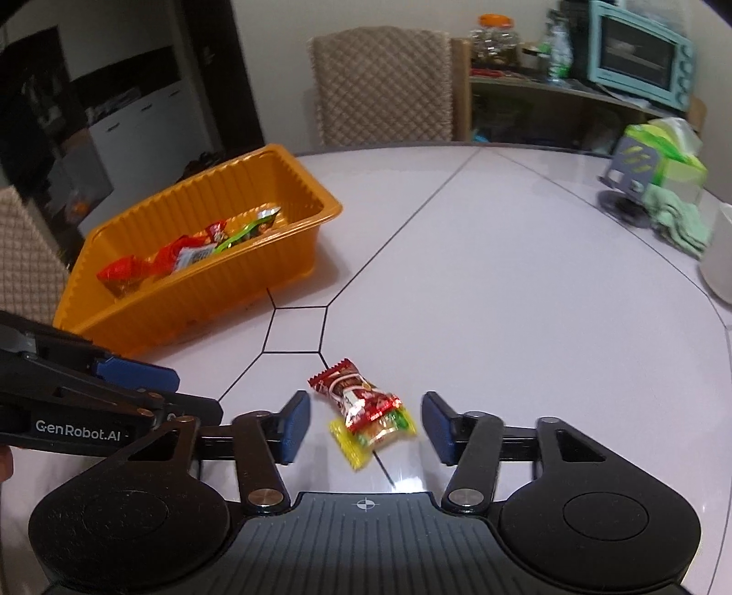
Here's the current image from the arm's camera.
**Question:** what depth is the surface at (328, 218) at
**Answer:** ~242 mm

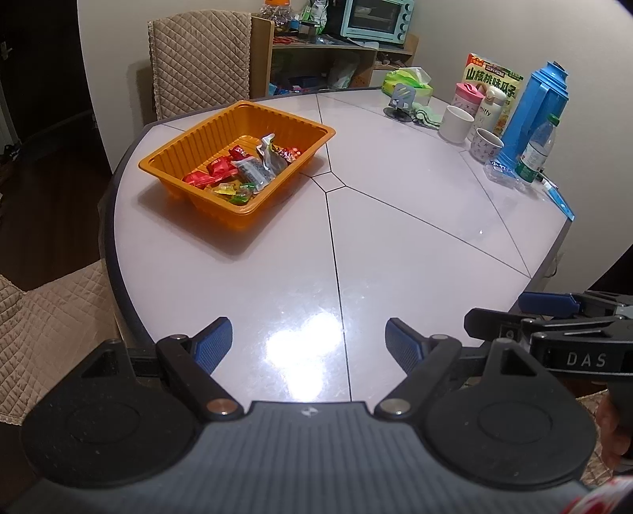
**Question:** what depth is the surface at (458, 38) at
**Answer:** ~1062 mm

